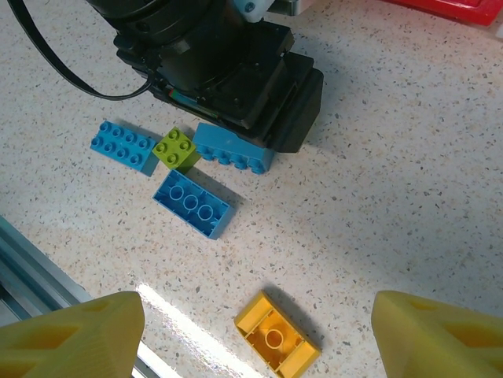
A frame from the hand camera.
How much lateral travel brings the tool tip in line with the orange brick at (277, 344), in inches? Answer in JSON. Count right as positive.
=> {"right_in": 0.6}
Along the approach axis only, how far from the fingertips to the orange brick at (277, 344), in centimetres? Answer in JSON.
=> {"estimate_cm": 8.1}
